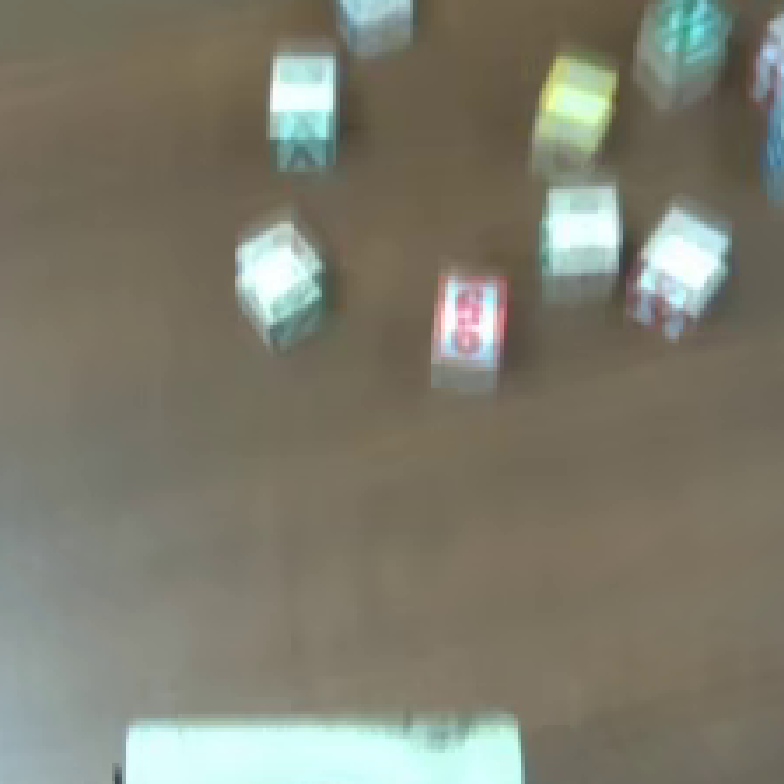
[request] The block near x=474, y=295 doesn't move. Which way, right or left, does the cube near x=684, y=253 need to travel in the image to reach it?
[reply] Left.
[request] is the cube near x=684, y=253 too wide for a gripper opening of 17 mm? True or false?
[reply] True.
